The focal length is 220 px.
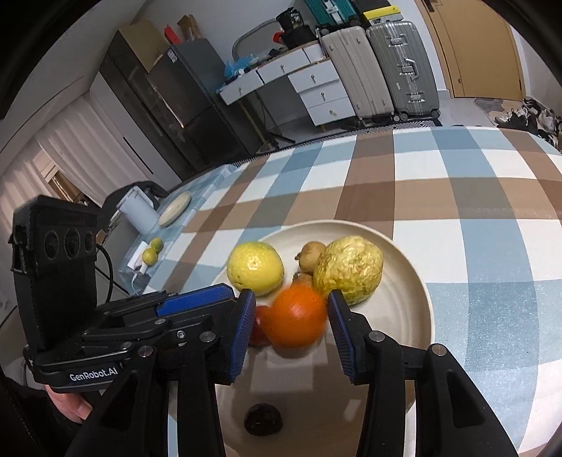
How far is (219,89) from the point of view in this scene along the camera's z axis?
4.788 feet

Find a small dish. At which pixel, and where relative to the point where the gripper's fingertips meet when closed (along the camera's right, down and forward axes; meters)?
(175, 209), offset (-0.500, -0.180, 0.696)

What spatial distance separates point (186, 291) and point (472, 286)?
0.326 m

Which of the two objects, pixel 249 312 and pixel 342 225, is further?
pixel 342 225

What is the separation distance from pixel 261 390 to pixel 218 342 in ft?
0.332

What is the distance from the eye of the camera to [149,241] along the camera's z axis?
0.818 metres

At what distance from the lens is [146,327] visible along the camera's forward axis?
0.089 metres

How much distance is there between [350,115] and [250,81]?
2.753 ft

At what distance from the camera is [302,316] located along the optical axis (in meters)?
0.112

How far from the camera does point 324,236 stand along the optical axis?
0.632 feet

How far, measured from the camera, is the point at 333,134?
1.545m

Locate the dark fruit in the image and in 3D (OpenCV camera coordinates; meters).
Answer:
(263, 420), at (-0.017, 0.113, 0.102)

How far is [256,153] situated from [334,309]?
7.158 ft

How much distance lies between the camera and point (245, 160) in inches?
81.16

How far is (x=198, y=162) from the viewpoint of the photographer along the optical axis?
2361 millimetres

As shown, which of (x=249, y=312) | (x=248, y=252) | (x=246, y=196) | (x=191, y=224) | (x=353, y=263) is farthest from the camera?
(x=191, y=224)

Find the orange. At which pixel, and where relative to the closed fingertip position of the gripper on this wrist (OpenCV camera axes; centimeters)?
[295, 316], offset (0.1, 0.3, -1.7)

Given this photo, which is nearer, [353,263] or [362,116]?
[353,263]

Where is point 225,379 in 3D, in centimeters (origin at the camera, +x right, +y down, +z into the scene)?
(-2.3, 4.7, 6.2)

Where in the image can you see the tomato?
[259,330]

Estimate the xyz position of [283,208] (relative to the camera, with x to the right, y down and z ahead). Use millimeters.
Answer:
(-11, -47, 291)

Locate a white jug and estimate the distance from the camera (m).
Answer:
(135, 211), 0.868 m
